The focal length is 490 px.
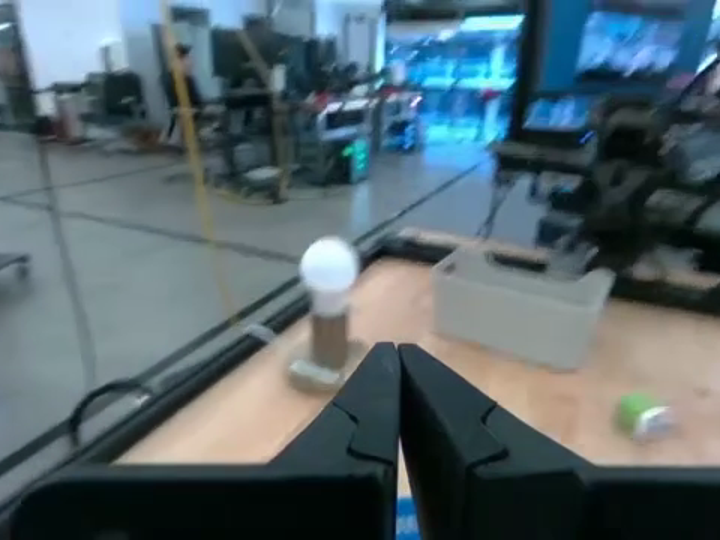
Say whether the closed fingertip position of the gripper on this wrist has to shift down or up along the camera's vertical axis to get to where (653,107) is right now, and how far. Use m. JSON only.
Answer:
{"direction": "up", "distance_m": 0.215}

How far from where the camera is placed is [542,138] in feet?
3.862

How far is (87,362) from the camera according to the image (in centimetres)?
197.6

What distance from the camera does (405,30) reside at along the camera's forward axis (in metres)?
5.238

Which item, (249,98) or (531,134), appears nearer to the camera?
(531,134)

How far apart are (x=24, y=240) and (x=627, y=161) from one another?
3837 mm

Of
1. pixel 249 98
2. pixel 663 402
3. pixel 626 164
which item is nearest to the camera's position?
pixel 663 402

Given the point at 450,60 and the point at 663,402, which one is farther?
the point at 450,60

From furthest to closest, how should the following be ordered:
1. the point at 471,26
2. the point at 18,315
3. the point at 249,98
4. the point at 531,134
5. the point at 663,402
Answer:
the point at 471,26 → the point at 249,98 → the point at 18,315 → the point at 531,134 → the point at 663,402

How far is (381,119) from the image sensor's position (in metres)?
5.516

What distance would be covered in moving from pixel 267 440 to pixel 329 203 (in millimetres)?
4041

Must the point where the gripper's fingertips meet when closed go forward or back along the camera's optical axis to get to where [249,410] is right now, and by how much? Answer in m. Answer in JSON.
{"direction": "forward", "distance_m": 0.369}

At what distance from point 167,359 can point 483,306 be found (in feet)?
5.787

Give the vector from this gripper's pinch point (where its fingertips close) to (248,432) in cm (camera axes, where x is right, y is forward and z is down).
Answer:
(-11.2, 33.9, 13.2)

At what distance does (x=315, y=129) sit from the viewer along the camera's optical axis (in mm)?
4880

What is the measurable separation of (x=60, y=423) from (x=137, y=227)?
233.6cm

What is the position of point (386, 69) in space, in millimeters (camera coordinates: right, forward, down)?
(283, 5337, -2192)

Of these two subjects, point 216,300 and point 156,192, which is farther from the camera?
point 156,192

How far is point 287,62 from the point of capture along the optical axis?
4.463 m

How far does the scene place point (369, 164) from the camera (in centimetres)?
542.6

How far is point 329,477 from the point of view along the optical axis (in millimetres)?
35

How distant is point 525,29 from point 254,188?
12.480 feet

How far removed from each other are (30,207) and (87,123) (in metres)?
2.104

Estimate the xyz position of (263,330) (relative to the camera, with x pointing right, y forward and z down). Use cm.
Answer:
(-11.7, 58.5, 7.4)

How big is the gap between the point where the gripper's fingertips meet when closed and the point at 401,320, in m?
0.558

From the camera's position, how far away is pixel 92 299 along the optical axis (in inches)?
98.86

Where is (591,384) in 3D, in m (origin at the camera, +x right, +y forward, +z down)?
(0.252, 0.532, 0.125)
